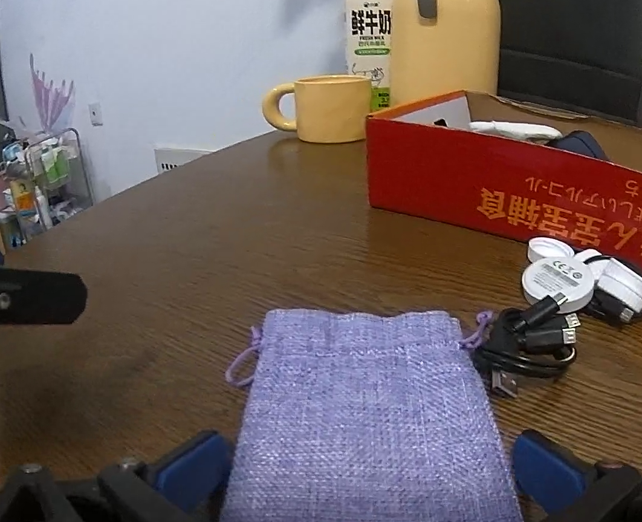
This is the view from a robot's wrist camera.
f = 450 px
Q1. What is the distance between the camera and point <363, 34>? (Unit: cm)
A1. 60.6

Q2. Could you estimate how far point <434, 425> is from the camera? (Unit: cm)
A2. 15.1

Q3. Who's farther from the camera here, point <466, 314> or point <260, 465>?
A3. point <466, 314>

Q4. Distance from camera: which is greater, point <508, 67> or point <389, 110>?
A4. point <508, 67>

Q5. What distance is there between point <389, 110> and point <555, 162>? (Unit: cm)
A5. 13.5

